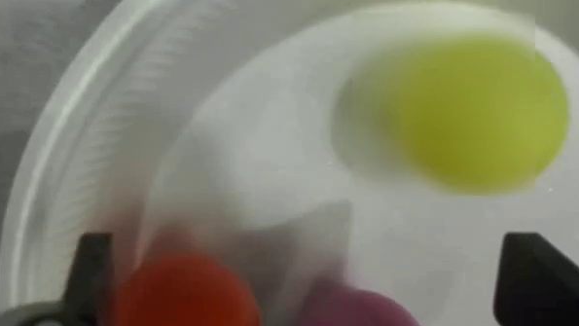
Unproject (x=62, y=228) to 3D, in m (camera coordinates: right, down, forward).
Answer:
(-0.056, 0.016, 0.170)

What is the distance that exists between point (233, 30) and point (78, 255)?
6.6 centimetres

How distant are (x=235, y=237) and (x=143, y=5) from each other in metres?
0.081

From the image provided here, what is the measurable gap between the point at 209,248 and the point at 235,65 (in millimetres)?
56

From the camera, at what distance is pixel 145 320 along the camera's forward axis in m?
0.168

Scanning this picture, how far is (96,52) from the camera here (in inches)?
5.97

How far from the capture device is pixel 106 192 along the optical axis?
0.177 metres

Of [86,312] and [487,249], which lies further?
[487,249]

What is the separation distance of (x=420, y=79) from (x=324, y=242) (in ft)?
0.179

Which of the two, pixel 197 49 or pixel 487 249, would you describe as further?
pixel 487 249

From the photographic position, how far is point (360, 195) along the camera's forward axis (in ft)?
0.697

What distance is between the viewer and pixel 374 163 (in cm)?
20.9

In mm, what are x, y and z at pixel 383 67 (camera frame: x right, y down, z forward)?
(24, -25, 198)

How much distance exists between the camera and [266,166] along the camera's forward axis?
0.657 feet

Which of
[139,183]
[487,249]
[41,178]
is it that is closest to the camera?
[41,178]

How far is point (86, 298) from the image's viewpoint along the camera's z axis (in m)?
0.123

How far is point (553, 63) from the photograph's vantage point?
0.688ft
